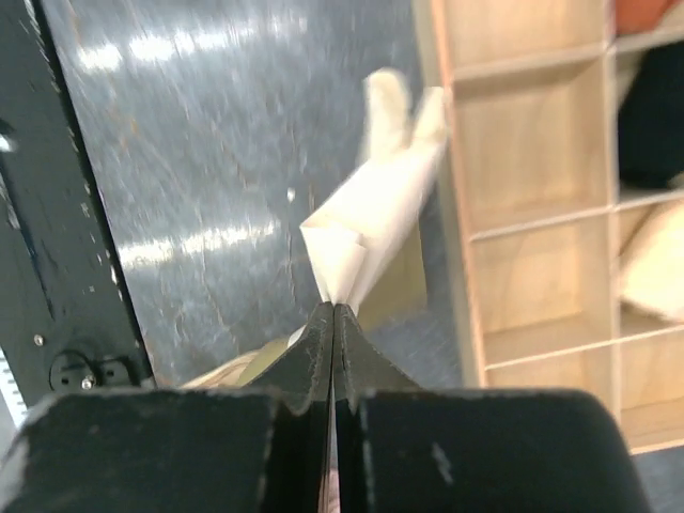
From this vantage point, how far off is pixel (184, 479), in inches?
Pixel (184, 479) sits about 1.2 in away.
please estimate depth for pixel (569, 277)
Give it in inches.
Pixel (569, 277) sits about 14.4 in away.
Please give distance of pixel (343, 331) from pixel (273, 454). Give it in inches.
Around 3.2 in, point to point.
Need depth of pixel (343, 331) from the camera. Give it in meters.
Roughly 0.116 m.
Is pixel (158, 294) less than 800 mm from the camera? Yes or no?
yes
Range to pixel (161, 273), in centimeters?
Its depth is about 34.9 cm.
